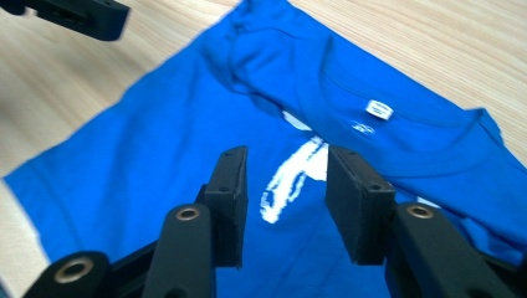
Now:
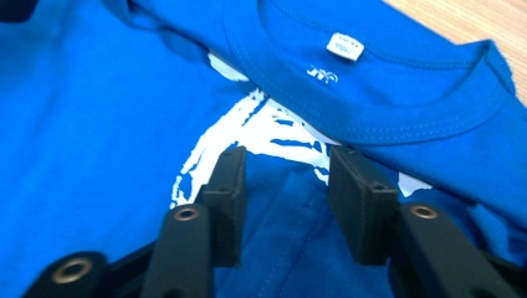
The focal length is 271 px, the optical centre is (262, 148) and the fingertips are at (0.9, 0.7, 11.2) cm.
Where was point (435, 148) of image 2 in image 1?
[442, 181]
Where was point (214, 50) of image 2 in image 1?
[287, 108]
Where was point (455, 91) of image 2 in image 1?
[457, 144]
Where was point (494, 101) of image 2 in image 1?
[485, 154]
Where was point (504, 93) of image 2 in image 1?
[493, 146]
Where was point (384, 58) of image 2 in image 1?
[407, 118]
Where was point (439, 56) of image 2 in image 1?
[447, 117]
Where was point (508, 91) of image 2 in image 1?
[498, 144]
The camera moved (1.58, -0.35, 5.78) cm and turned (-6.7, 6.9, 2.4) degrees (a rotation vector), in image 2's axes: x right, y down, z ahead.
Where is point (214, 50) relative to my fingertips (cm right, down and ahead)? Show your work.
In image 1: (287, 108)
Lens distortion: small
Corrected for the turn = (287, 108) rotated by (6.7, -6.9, -2.4) degrees = (252, 75)
Shift in x = 252 − 214 = 38 px
Pixels from centre = 252 − 262 = -10 px
Depth = (focal length × move right − pixels from centre × move ahead) ÷ shift = (271 × 1.58 − (-10) × 5.78) ÷ 38 = (428.18 − (-57.8)) ÷ 38 = 485.98 ÷ 38 = 12.8 cm
Right of the camera = (x − centre x) × depth ÷ focal length = (214 − 262) × 12.8 ÷ 271 = -2.3 cm
Down from the camera = (y − centre y) × depth ÷ focal length = (50 − 148) × 12.8 ÷ 271 = -4.6 cm
Offset = (right, down, depth) − fingertips = (-2.3, -4.6, 12.8) − (0.9, 0.7, 11.2) = (-3.2, -5.3, 1.6) cm
Would closing now pinch that exact spot? no
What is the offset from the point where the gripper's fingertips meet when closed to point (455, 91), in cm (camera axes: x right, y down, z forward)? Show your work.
In image 1: (457, 144)
Lens distortion: small
Corrected for the turn = (457, 144) rotated by (6.7, -6.9, -2.4) degrees = (412, 107)
Shift in x = 412 − 455 = -43 px
Pixels from centre = 412 − 262 = 150 px
Depth = (focal length × move right − pixels from centre × move ahead) ÷ shift = (271 × 1.58 − 150 × 5.78) ÷ (-43) = (428.18 − 867) ÷ (-43) = -438.82 ÷ (-43) = 10.2 cm
Right of the camera = (x − centre x) × depth ÷ focal length = (455 − 262) × 10.2 ÷ 271 = 7.3 cm
Down from the camera = (y − centre y) × depth ÷ focal length = (91 − 148) × 10.2 ÷ 271 = -2.1 cm
Offset = (right, down, depth) − fingertips = (7.3, -2.1, 10.2) − (0.9, 0.7, 11.2) = (6.4, -2.8, -1.0) cm
Would closing now pinch that exact spot? no
